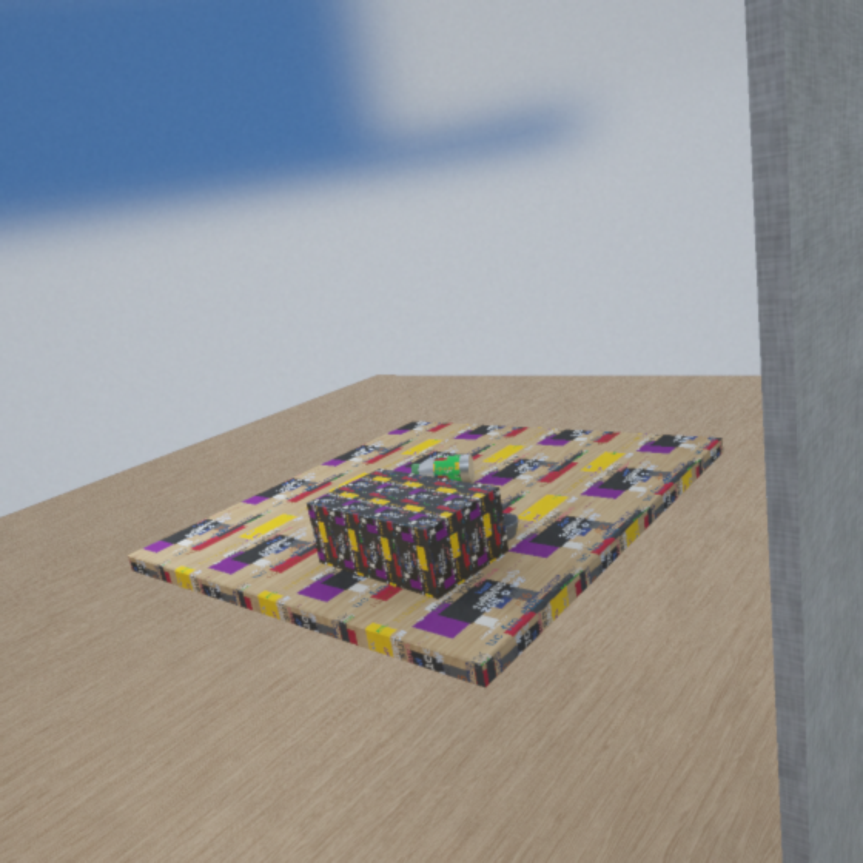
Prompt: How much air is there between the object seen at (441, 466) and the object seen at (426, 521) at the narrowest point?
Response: 13.9cm

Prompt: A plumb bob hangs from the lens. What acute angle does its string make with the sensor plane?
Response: 16°

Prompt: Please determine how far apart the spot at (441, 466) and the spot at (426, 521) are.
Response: 36.1cm

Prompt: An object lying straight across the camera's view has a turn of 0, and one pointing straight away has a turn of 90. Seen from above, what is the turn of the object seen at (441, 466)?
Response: 13°

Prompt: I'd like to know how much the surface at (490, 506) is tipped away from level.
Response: 90°

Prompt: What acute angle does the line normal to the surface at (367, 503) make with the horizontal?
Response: 90°

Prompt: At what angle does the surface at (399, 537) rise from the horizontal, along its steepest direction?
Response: 90°

